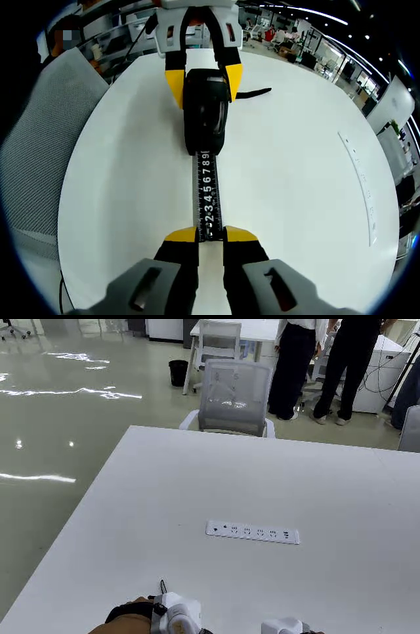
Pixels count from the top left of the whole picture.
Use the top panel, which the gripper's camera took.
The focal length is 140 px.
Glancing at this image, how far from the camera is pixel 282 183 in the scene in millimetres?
159

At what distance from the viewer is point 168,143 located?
0.174 m

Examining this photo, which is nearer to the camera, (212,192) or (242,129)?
(212,192)

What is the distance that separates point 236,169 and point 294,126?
0.497 feet

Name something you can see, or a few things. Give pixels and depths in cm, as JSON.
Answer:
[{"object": "blade", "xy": [208, 190], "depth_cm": 13.4}]

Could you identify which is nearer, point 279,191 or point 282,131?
point 279,191

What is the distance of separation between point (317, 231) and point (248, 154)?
0.145 m

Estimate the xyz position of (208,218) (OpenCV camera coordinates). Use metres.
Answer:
(-0.004, 0.050, 0.116)

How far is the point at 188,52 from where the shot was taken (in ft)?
1.263

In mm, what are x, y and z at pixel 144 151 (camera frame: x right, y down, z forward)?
(-89, -14, 165)

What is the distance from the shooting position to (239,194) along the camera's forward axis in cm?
14.8

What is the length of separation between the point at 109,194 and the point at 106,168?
1.50 inches

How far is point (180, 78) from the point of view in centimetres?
12.7

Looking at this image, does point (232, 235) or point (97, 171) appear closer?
point (232, 235)

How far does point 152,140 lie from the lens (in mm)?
174

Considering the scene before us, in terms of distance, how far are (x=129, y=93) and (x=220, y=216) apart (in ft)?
0.970

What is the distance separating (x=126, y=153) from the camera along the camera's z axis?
0.161m

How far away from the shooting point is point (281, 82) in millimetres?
309
